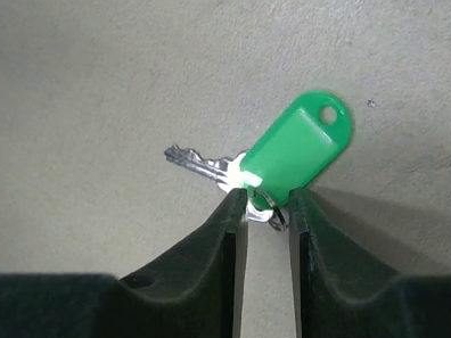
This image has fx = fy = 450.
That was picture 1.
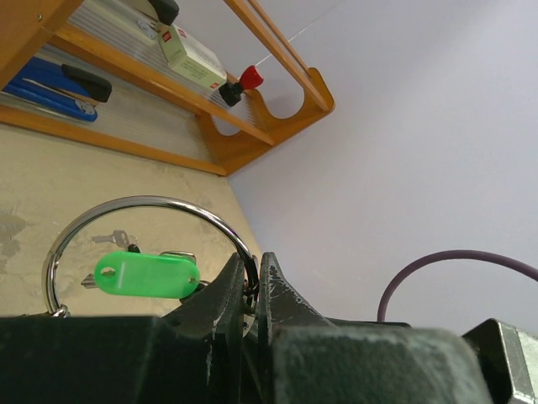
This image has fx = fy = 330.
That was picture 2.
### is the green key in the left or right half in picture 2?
left

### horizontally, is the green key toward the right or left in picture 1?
right

